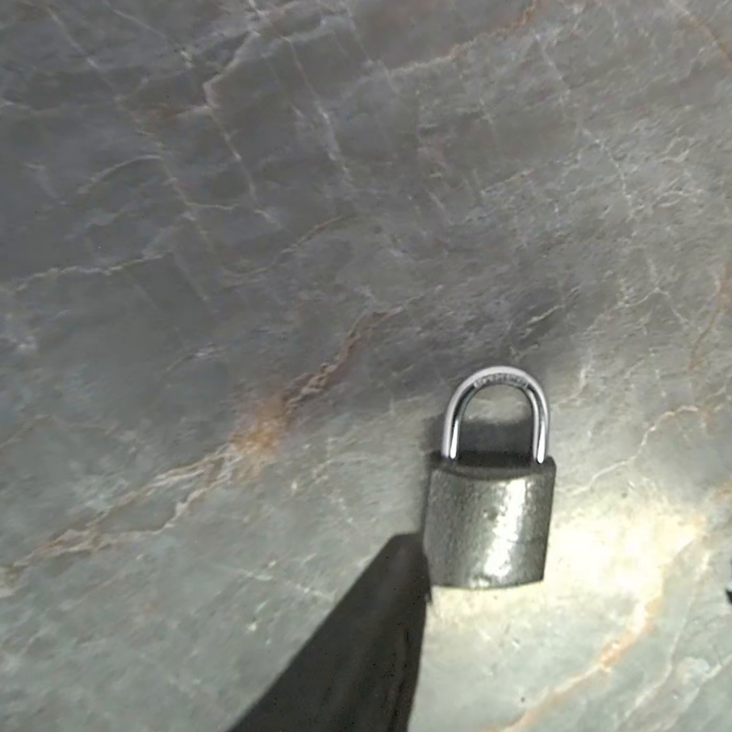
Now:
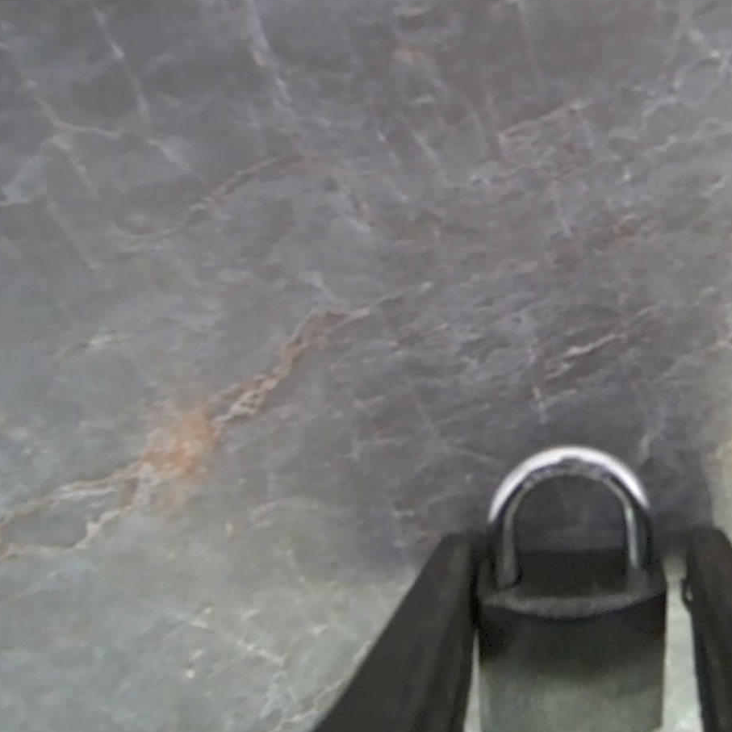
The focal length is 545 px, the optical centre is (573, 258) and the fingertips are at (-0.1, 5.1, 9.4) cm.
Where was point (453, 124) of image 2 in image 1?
[454, 187]
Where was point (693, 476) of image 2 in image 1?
[614, 393]
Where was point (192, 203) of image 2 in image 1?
[282, 249]
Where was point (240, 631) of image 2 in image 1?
[299, 577]
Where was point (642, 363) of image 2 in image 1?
[575, 322]
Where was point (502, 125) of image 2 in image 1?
[483, 186]
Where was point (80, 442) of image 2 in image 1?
[178, 435]
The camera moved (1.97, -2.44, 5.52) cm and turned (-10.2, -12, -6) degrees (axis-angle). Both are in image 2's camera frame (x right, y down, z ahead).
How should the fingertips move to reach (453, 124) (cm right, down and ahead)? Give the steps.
Same point in image 1: (454, 187)
Lens distortion: small
Without the rotation = (454, 187) rotated by (10.2, 12, 6) degrees = (581, 81)
Disparity in x = 581 - 453 = 128 px
Pixels from centre = 581 - 573 = 8 px
Depth = (focal length * move right - pixels from centre * move ahead) / disparity = (545 * 1.97 - 8 * 5.52) / 128 = (1073.65 - 44.16) / 128 = 1029.49 / 128 = 8.0 cm
Right of the camera ≈ -1.8 cm
Down from the camera ≈ -1.8 cm
From the fingertips = (right, down, depth) - fingertips = (-1.8, -1.8, 8.0) - (-0.1, 5.1, 9.4) = (-1.7, -6.9, -1.4) cm
Would the fingertips close on that exact spot? no
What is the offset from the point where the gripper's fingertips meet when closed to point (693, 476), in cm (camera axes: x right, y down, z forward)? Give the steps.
Same point in image 1: (614, 393)
Lens distortion: small
Without the rotation = (614, 393) rotated by (10.2, 12, 6) degrees = (720, 306)
Disparity in y = 306 - 476 = -170 px
Pixels from centre = 306 - 258 = 48 px
Depth = (focal length * move down - pixels from centre * move ahead) / disparity = (545 * (-2.44) - 48 * 5.52) / (-170) = (-1329.8 - 264.96) / (-170) = -1594.76 / (-170) = 9.4 cm
Right of the camera ≈ 2.1 cm
Down from the camera ≈ 3.5 cm
From the fingertips = (right, down, depth) - fingertips = (2.1, 3.5, 9.4) - (-0.1, 5.1, 9.4) = (2.2, -1.6, 0.0) cm
Would the fingertips close on that exact spot? maybe
